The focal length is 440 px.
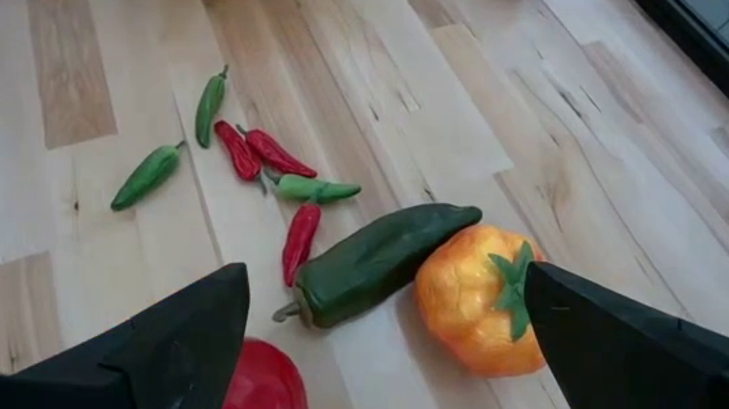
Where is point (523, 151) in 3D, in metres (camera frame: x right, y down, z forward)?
(0.122, -0.041, 0.342)

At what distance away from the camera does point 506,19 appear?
410mm

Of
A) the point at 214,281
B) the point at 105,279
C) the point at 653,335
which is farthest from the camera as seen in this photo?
the point at 105,279

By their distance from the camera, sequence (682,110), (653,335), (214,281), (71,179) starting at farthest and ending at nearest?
(682,110)
(71,179)
(214,281)
(653,335)

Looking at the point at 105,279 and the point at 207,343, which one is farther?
the point at 105,279

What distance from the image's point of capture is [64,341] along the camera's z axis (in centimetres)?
23.7

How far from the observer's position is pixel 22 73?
31.5cm

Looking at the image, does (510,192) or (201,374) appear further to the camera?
(510,192)

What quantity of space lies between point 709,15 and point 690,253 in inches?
11.76

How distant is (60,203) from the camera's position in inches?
10.77

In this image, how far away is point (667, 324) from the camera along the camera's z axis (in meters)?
0.074

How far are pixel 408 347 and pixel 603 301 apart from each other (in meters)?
0.192

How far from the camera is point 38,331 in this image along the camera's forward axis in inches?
9.36

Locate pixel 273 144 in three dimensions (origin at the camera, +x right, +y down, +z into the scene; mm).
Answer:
(-64, -42, 303)

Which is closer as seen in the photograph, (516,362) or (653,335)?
(653,335)

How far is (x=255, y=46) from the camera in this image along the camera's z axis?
0.357m

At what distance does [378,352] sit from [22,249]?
0.225m

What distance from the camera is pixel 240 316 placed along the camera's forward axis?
3.87 inches

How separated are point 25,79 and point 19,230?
126mm

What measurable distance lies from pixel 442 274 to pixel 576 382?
0.142m

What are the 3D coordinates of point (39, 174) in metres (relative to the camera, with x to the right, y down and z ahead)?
(-0.215, -0.020, 0.281)

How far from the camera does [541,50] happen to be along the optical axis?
396mm

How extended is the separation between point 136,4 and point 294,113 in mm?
174
